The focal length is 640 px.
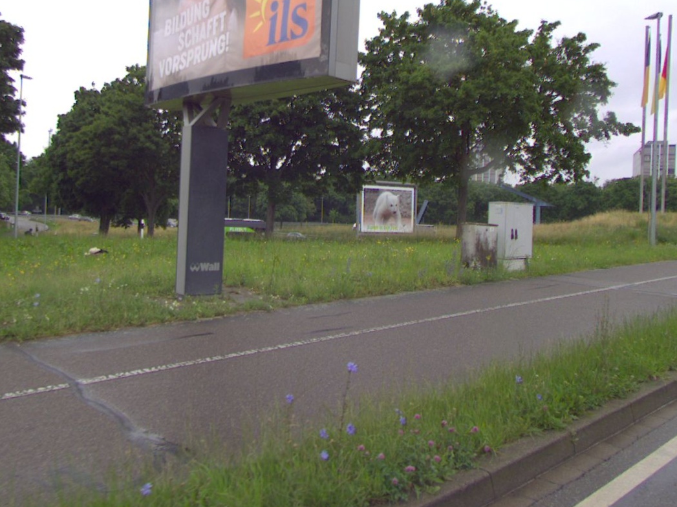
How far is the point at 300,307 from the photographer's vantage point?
26.9ft

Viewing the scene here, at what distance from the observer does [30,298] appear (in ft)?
21.5

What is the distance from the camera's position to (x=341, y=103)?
36.5 metres

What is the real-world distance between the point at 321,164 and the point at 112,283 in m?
30.5

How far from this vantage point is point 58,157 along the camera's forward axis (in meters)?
48.5

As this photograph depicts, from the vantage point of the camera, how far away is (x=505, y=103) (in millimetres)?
30305

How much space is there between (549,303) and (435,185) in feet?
110

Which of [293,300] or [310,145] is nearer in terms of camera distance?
[293,300]

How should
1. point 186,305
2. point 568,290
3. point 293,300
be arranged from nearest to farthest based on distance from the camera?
point 186,305 < point 293,300 < point 568,290

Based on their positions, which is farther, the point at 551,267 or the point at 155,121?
the point at 155,121

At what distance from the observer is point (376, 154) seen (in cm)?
3941

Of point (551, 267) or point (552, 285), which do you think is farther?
point (551, 267)

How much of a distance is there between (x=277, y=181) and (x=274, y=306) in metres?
30.1

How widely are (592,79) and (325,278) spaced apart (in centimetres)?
2820

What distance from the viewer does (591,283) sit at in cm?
1224

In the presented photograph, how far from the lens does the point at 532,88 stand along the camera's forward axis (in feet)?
98.0

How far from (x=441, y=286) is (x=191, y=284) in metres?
4.32

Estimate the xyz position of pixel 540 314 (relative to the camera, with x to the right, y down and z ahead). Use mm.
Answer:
(2538, 727, 8710)

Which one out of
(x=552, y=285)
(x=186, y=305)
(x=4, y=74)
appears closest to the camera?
(x=186, y=305)

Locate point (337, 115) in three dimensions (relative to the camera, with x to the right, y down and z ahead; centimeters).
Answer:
(-6, -749, 3619)

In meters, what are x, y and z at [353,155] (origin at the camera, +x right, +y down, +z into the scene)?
(0.78, -5.25, 36.07)

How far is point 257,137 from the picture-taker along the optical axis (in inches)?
1340

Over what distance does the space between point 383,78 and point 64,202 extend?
3313 centimetres
